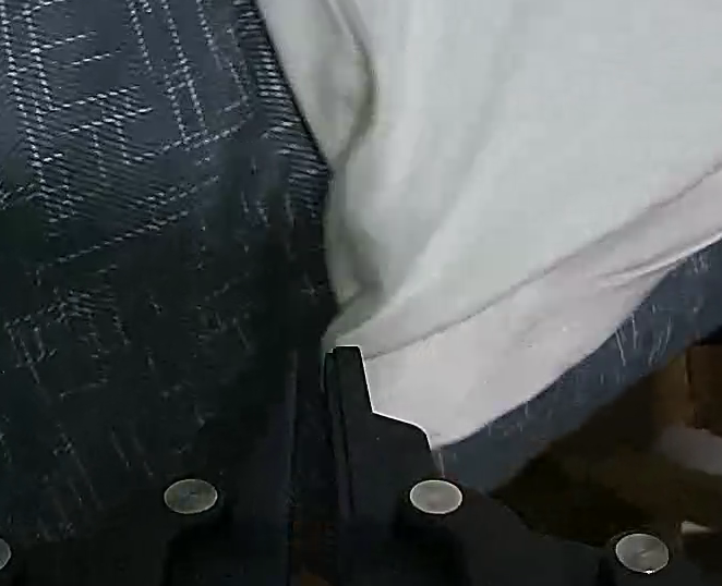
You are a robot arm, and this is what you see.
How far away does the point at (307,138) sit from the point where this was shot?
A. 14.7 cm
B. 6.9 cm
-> A.
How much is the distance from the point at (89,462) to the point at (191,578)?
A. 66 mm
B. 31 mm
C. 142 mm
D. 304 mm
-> A.
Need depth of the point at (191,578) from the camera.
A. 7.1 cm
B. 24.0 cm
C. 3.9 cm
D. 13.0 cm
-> A.
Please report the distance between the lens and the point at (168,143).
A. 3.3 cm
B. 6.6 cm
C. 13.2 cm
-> C.
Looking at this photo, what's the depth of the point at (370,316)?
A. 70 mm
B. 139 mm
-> B.
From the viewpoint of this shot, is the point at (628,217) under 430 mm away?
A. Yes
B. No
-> A.
